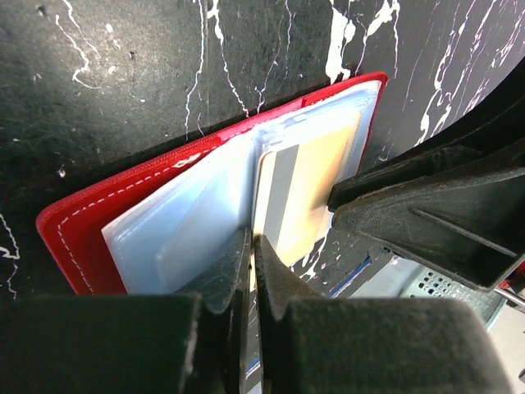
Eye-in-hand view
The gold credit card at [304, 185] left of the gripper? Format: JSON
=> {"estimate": false}
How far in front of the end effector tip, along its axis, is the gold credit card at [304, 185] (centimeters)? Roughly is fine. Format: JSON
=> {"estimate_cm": 2}
